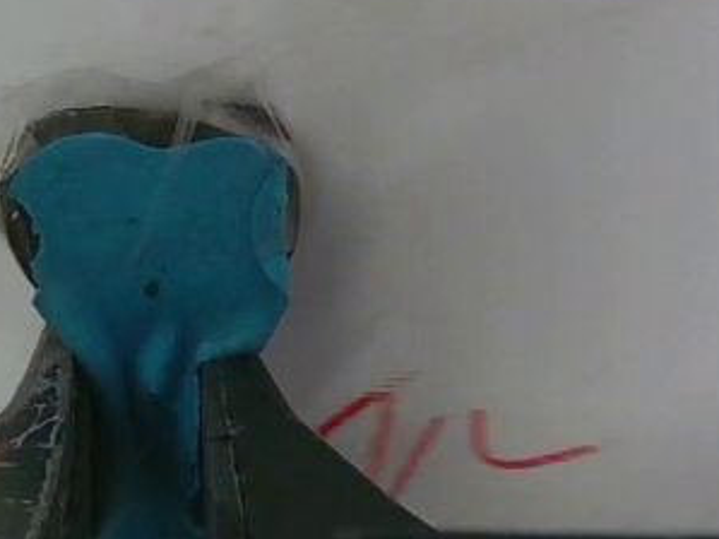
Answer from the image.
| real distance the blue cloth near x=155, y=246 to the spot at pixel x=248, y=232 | 1.1 cm |
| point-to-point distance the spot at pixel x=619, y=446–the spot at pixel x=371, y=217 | 5.4 cm |
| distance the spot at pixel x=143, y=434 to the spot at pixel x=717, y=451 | 9.1 cm |
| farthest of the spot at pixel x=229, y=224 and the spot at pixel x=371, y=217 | The spot at pixel x=371, y=217 |
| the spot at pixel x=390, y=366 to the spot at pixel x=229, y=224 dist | 4.9 cm |
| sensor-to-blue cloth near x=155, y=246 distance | 11.5 cm |
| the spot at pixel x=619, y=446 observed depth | 16.6 cm |
